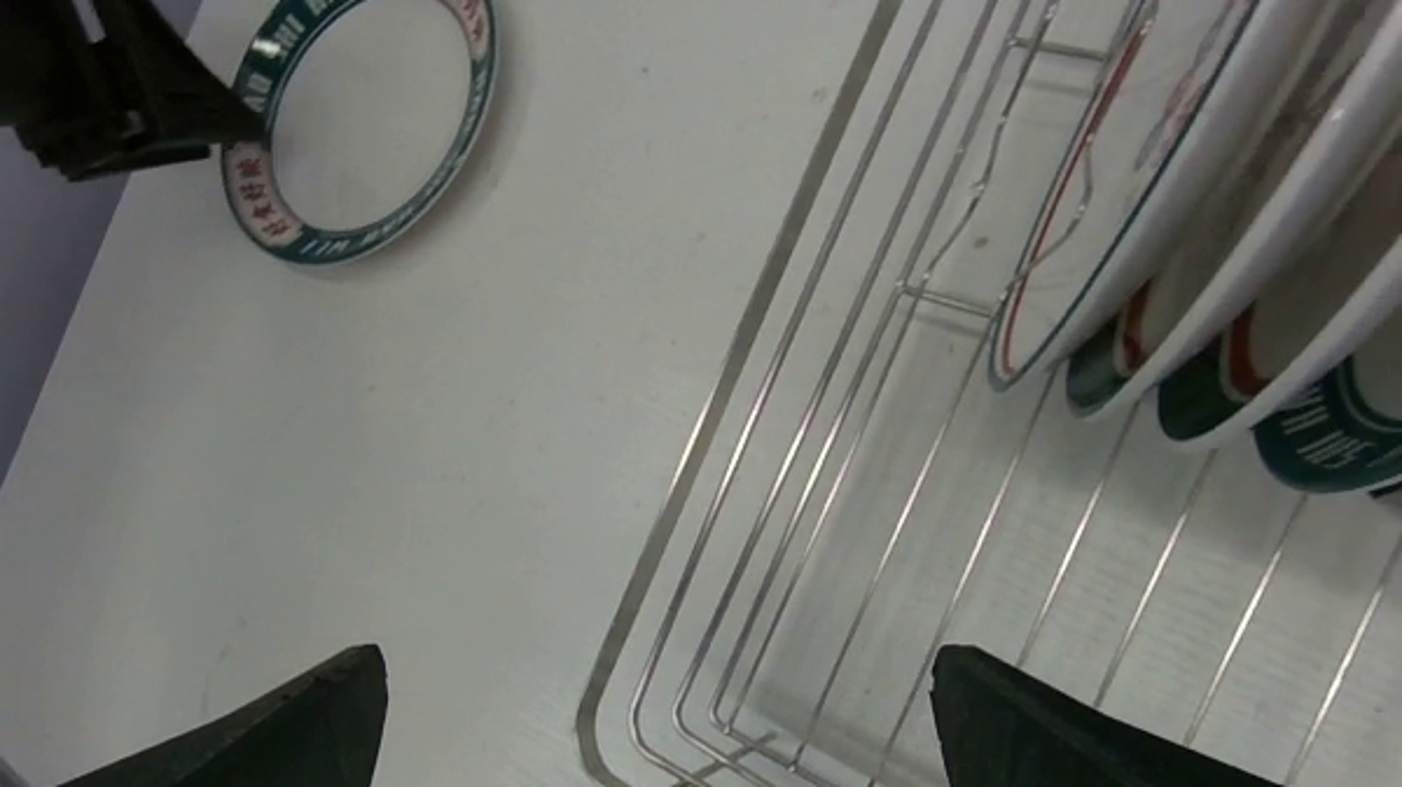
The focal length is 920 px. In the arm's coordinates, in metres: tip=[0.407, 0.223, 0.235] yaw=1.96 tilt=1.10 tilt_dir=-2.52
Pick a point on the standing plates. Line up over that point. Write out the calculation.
Standing plates: at (1169, 197)
Spot straight below the gripper: (905, 699)
Gap right in the image ≈ 0.092 m
Gap up in the image ≈ 0.106 m
Image right, in the arm's axes = (cos(yaw), sin(yaw)) = (cos(1.96), sin(1.96)) = (-0.379, 0.925)
Image up, in the arm's axes = (-sin(yaw), cos(yaw)) = (-0.925, -0.379)
Move = gap right × image right + gap up × image up = 0.092 × (-0.379, 0.925) + 0.106 × (-0.925, -0.379) = (-0.133, 0.045) m
Goal = tip + move = (0.407, 0.223) + (-0.133, 0.045) = (0.274, 0.268) m
Length of the move = √((-0.133)² + 0.045²) = 0.140 m
Lined up before moving (within 0.02 m)? 0.140 ≥ 0.02, so no
